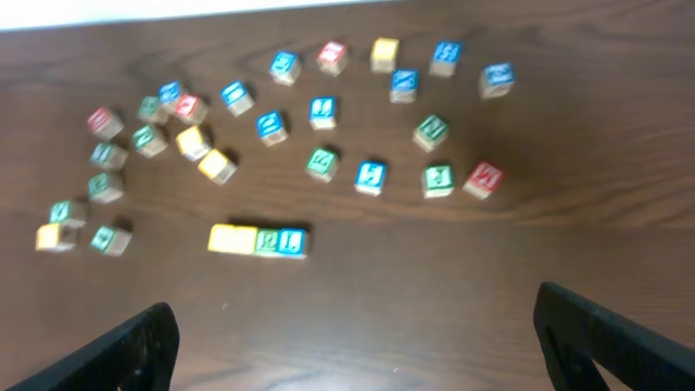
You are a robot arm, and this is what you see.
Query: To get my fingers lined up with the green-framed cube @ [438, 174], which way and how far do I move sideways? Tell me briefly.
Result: 0.110 m right or so.
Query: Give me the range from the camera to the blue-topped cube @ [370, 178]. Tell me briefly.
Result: 0.433 m, roughly.
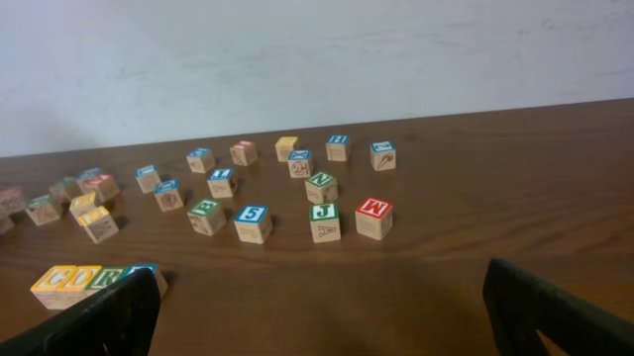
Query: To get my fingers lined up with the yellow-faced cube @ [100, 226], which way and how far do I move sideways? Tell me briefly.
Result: 0.269 m left or so.
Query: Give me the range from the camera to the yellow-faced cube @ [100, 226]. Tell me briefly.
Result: 0.399 m, roughly.
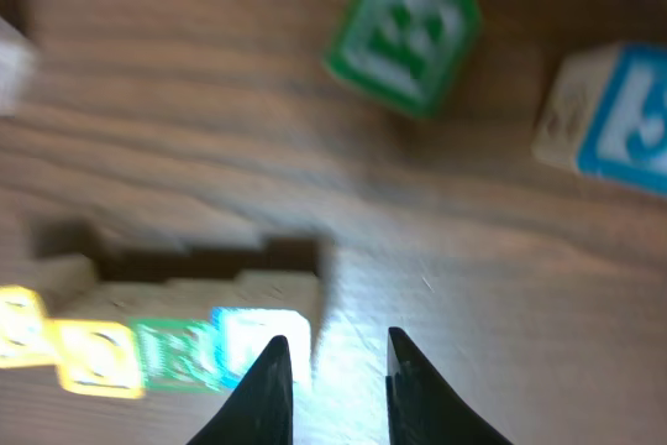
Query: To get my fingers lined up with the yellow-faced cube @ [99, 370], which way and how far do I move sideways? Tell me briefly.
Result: 0.080 m left or so.
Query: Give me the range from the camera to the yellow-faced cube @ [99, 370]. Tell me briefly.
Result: 0.140 m, roughly.
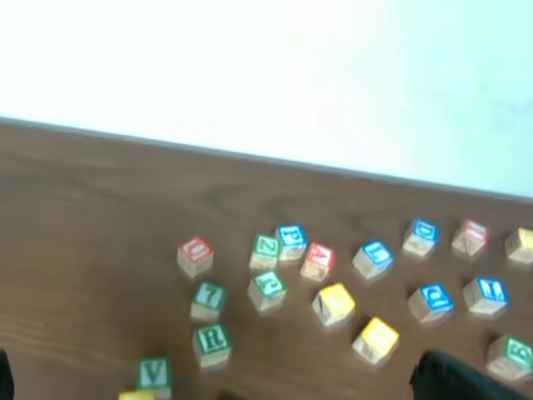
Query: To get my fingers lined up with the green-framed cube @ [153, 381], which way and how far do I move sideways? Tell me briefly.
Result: 0.051 m left or so.
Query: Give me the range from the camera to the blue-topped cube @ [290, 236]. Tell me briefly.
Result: 0.500 m, roughly.
